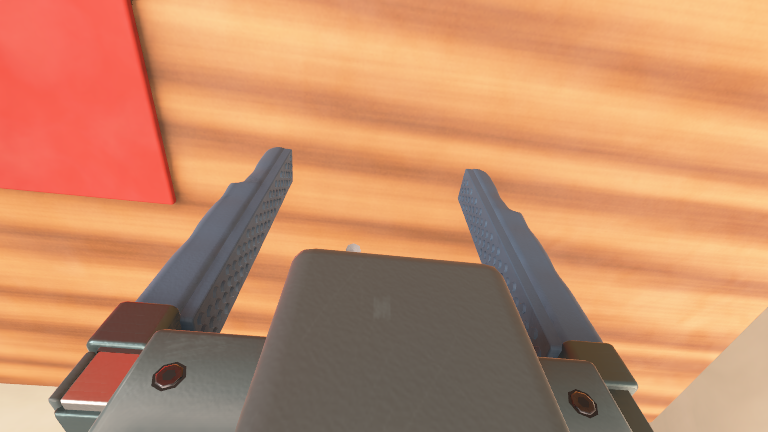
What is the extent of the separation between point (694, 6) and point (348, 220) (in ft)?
0.744

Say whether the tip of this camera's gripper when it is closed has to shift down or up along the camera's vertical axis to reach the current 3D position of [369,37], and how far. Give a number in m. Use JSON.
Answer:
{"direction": "up", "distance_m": 0.075}

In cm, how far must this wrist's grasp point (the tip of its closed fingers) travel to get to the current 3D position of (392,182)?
6.6

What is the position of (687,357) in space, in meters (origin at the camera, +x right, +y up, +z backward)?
(0.292, -0.136, -0.335)

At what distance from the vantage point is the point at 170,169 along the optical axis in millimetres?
227

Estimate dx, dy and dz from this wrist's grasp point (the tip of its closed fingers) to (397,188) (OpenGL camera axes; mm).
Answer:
(12, -1, -68)

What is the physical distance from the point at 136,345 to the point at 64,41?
0.657 feet

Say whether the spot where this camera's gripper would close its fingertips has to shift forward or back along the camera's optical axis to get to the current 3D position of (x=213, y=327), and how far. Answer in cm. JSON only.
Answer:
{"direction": "back", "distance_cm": 8.1}

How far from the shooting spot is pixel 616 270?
10.84 inches

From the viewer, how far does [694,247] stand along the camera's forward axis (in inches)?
10.37

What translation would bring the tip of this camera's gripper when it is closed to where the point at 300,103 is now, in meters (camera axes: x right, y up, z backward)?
(-0.046, 0.046, -0.037)

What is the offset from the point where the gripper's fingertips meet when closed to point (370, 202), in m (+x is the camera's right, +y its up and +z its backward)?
(-0.007, -0.011, -0.073)

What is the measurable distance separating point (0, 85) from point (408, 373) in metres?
0.278

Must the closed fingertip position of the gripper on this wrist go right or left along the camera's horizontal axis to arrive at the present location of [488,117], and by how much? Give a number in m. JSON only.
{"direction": "right", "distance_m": 0.066}

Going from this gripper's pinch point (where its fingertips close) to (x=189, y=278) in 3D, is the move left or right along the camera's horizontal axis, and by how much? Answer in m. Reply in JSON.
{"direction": "left", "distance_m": 0.044}

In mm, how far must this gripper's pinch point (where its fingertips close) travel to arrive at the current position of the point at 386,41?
77

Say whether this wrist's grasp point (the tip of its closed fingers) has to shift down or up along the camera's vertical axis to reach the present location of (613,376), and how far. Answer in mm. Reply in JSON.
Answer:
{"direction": "down", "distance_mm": 54}

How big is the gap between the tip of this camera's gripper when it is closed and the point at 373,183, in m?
0.066

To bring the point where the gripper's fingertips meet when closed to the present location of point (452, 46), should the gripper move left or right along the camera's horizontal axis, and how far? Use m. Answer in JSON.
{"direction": "right", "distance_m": 0.040}

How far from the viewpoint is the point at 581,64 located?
0.194 metres
